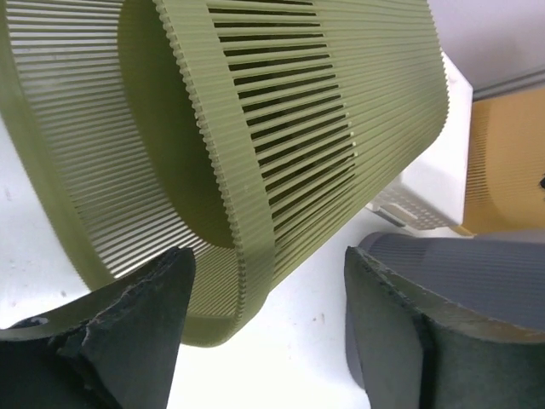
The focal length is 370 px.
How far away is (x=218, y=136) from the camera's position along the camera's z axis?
0.131 metres

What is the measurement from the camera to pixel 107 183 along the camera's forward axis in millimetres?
286

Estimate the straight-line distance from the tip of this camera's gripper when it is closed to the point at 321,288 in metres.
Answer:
0.371

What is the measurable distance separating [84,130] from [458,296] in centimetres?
42.5

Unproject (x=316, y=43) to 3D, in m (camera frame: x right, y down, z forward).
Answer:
(0.022, -0.080, 0.188)

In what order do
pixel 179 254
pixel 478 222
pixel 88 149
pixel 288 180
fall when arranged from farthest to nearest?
pixel 478 222 → pixel 88 149 → pixel 288 180 → pixel 179 254

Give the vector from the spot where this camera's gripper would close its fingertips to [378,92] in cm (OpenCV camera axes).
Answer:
(6.7, -9.4, 8.2)

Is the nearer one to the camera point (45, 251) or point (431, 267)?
point (45, 251)

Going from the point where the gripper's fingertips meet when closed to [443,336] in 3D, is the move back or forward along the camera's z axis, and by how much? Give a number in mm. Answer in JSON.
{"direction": "back", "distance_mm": 82}

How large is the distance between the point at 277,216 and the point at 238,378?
319mm

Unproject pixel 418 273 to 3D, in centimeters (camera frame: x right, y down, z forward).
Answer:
(18.9, 9.2, 47.9)

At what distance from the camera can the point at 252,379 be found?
1.374 feet

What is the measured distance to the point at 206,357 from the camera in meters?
0.386

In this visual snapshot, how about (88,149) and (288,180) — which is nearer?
(288,180)

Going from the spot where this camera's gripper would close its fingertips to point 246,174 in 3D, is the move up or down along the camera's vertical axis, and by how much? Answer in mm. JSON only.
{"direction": "up", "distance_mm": 37}

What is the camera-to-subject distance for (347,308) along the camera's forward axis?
52.9cm

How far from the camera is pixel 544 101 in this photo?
62.4 centimetres

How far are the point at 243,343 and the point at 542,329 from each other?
310 mm

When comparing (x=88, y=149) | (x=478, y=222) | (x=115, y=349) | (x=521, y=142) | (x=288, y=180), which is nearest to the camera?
(x=115, y=349)

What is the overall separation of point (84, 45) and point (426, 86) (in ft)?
0.863

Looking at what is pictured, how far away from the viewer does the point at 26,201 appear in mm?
302

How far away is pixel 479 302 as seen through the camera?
0.416 metres

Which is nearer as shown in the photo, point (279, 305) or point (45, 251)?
point (45, 251)

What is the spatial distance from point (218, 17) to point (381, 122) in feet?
0.431

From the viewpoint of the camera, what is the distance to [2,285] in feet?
0.936

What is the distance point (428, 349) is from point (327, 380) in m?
0.475

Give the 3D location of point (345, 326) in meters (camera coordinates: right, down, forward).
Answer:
(0.103, 0.176, 0.524)
